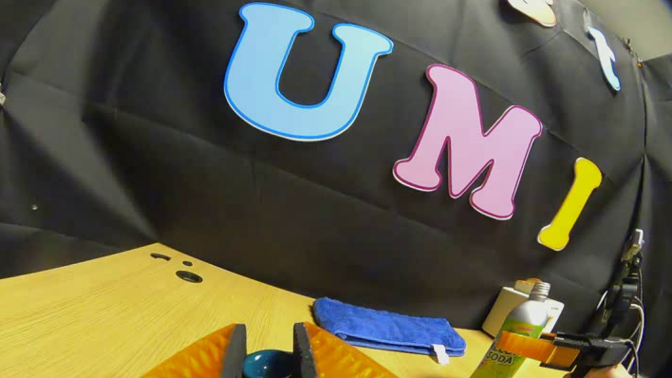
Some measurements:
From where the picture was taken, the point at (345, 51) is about 64.1 centimetres away.
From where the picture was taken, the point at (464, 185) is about 68.1 centimetres away.
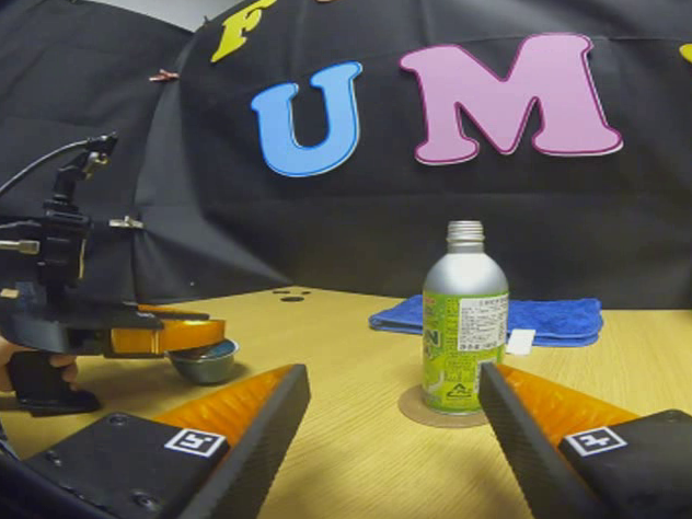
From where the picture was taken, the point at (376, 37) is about 55.5 centimetres away.
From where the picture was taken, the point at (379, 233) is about 68.0 centimetres away.
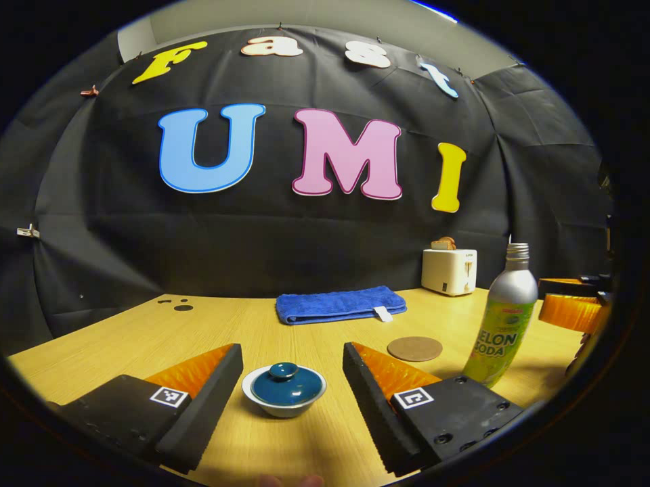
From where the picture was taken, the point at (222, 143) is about 54.6 centimetres away.
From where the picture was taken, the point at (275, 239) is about 62.6 centimetres away.
